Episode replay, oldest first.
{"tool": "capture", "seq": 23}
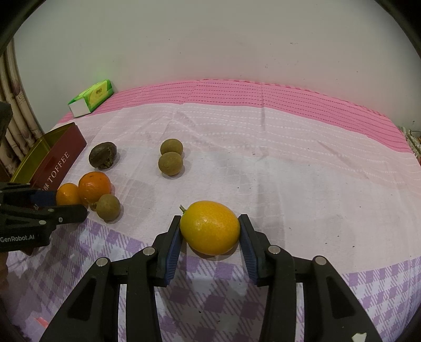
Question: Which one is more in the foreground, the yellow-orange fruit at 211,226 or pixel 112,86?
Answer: yellow-orange fruit at 211,226

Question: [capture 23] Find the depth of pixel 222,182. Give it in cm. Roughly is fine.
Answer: 15

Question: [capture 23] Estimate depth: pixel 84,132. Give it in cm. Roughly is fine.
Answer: 27

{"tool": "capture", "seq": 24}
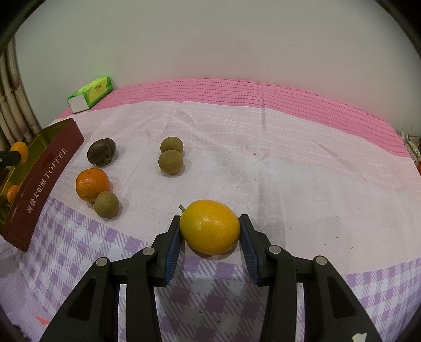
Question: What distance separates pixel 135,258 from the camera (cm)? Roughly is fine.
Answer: 7

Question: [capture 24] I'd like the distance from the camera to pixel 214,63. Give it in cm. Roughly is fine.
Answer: 33

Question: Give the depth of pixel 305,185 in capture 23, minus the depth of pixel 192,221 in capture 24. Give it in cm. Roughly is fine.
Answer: 4

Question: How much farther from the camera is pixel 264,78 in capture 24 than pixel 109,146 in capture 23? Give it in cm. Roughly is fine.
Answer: 15

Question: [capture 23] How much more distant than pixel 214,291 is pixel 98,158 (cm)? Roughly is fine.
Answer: 7

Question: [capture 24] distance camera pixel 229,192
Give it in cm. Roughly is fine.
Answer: 15

